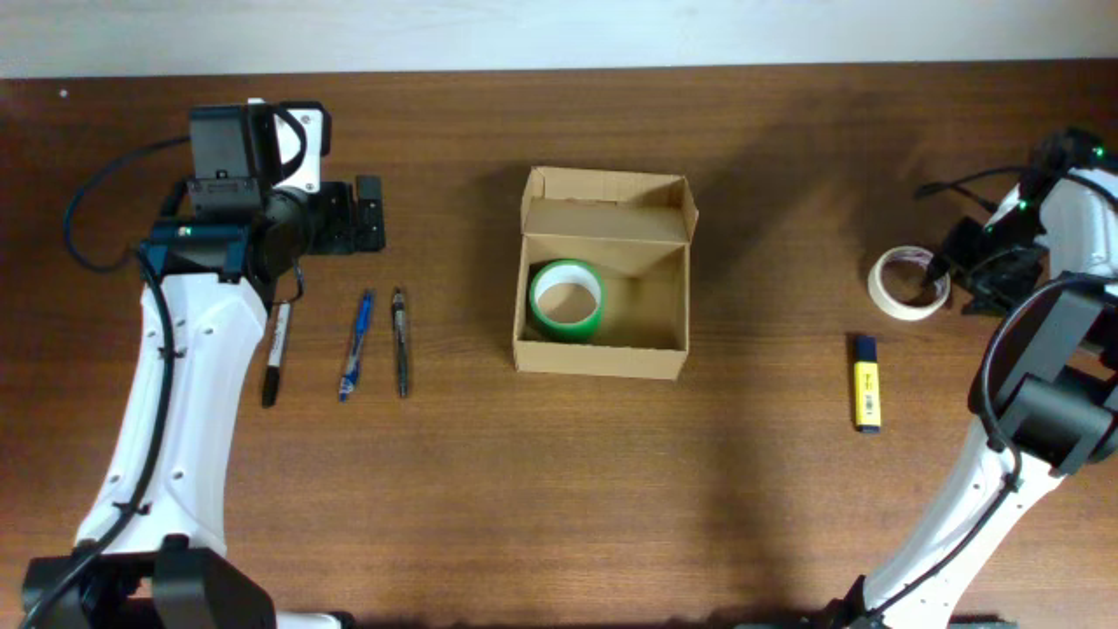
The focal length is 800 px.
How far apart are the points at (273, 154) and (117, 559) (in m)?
0.308
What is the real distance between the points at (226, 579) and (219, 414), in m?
0.099
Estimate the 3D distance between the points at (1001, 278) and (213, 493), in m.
0.786
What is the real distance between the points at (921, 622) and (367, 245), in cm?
57.5
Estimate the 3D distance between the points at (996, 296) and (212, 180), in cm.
77.9
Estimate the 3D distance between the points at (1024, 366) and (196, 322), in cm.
56.3
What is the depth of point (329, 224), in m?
0.697
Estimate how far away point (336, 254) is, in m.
0.704
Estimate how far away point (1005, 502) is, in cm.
61.0
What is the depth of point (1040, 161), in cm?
72.7
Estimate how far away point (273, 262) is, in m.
0.545
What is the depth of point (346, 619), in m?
0.699
